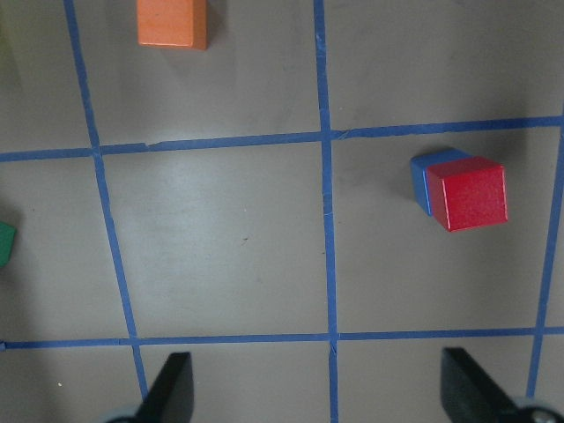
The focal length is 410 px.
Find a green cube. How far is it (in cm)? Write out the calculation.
Position in the image: (6, 231)
Edge pixels: (7, 225), (7, 262)
Size in pixels = 262 − 225 = 37 px
Real size ≈ 4.5 cm
Distance = focal length × real size / size in pixels = 410 × 4.5 / 37 = 49.9 cm
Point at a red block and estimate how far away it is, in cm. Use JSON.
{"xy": [467, 187], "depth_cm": 33.2}
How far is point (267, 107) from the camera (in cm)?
41.5
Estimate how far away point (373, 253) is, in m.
0.455
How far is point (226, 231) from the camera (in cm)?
45.7
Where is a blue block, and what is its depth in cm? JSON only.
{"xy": [421, 162], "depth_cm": 39.7}
